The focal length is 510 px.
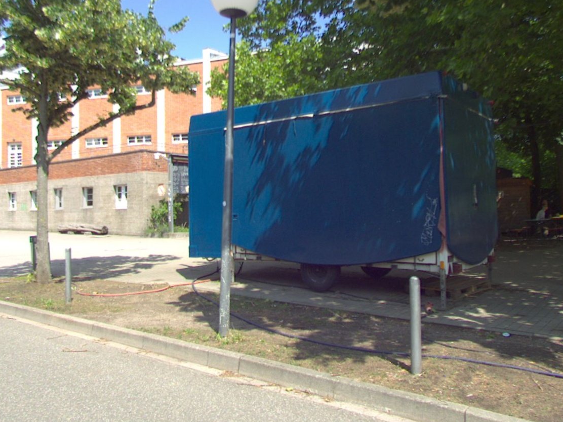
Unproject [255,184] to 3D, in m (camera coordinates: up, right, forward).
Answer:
(0.43, -0.43, 8.29)

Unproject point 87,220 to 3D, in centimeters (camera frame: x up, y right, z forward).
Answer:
(-52, -1060, 2678)

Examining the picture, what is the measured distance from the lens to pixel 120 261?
14.6 meters

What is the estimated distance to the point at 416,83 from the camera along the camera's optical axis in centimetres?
681

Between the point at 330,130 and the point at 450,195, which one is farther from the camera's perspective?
the point at 330,130

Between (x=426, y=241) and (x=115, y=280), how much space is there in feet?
21.2

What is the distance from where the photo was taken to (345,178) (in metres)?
7.34

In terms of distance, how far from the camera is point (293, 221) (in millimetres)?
7836

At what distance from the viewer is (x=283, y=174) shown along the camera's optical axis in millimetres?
7960

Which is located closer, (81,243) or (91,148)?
(81,243)

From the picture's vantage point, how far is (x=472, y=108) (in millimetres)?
7446

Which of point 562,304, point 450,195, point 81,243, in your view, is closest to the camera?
point 450,195

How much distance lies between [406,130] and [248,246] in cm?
312

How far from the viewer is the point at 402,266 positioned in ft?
23.2

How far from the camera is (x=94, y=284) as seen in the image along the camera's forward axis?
9.72 m

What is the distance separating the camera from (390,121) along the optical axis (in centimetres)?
695

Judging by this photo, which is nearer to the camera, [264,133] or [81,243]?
[264,133]

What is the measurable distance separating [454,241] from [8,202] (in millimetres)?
32966

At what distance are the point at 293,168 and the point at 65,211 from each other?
23.8m

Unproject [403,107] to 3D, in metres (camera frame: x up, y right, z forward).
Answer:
(1.35, 1.61, 6.86)

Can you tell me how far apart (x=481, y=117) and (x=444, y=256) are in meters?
2.42

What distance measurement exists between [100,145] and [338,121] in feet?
98.1

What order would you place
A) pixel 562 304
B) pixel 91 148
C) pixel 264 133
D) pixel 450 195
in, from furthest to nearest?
pixel 91 148 > pixel 264 133 > pixel 562 304 > pixel 450 195
